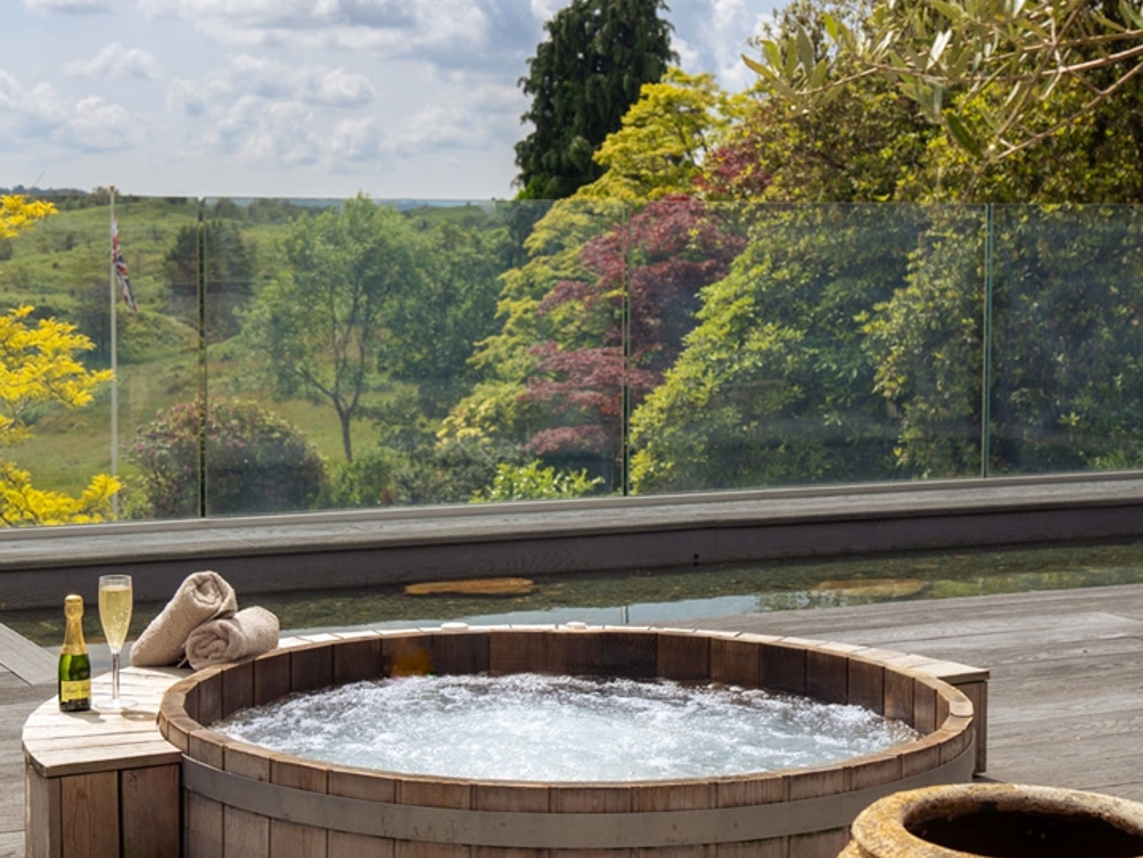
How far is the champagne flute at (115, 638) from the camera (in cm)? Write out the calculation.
Edges: (115, 574), (115, 708)
Actual span ≈ 26.4 cm
Span in pixels = 708 − 574 = 134 px
Focal length ≈ 1780 px
Depth = focal length × actual span ÷ span in pixels = 1780 × 26.4 ÷ 134 = 350.7 cm
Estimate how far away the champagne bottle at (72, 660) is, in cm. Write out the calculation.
Edges: (72, 594), (75, 712)
Actual span ≈ 23.3 cm
Span in pixels = √((75 − 72)² + (712 − 594)²) = 118 px
Depth = focal length × actual span ÷ span in pixels = 1780 × 23.3 ÷ 118 = 351.5 cm
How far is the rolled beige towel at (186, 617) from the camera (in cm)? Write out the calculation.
Edges: (133, 665), (226, 581)
Actual span ≈ 27.3 cm
Span in pixels = √((226 − 133)² + (665 − 581)²) = 125 px
Depth = focal length × actual span ÷ span in pixels = 1780 × 27.3 ÷ 125 = 388.8 cm
